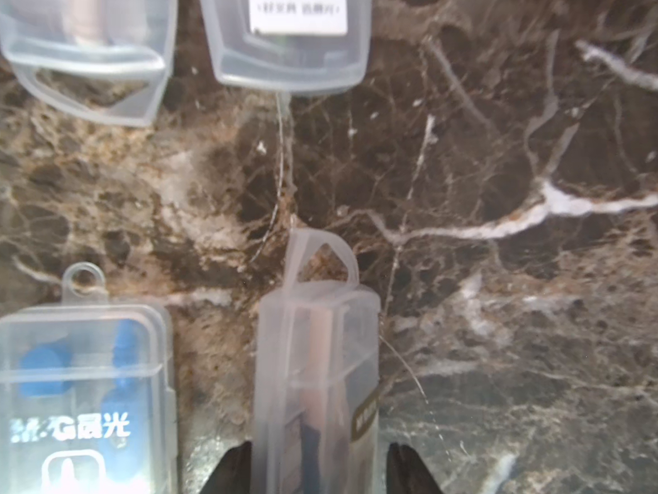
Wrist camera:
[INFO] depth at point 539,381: 128 mm
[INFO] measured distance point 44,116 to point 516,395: 165 mm
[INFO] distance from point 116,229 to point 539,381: 142 mm
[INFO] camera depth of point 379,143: 116 mm
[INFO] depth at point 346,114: 114 mm
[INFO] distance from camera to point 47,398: 93 mm
